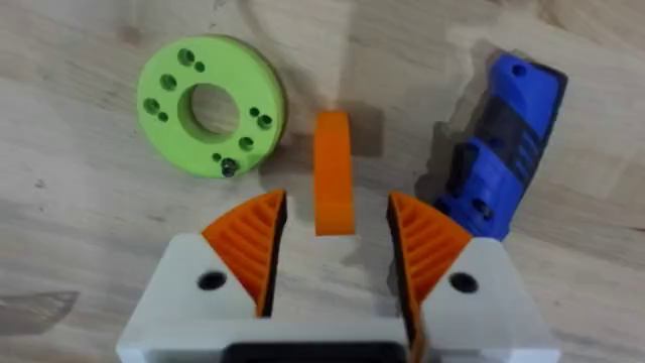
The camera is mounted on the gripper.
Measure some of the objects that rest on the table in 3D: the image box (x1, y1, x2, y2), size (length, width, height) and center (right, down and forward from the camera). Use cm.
- orange plastic block: [313, 111, 355, 236], [4.0, 2.0, 8.9], [0.6, -1.3, 21.4] cm
- green plastic ring: [137, 35, 284, 177], [8.8, 8.4, 2.2], [-6.8, -4.7, 23.5] cm

